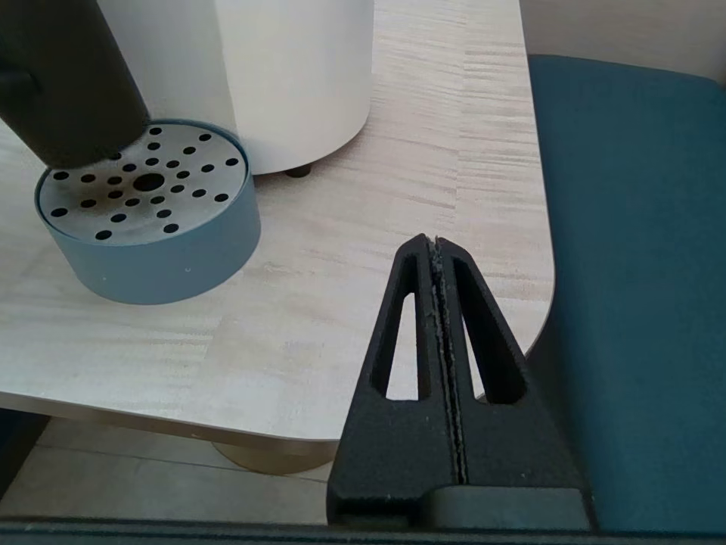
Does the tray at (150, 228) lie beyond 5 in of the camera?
Yes

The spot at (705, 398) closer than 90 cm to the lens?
Yes

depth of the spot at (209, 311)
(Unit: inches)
11.5 in

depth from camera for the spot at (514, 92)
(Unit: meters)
0.479 m

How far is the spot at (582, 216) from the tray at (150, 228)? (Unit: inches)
24.4 in

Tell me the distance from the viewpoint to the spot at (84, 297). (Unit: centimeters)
29.8 cm

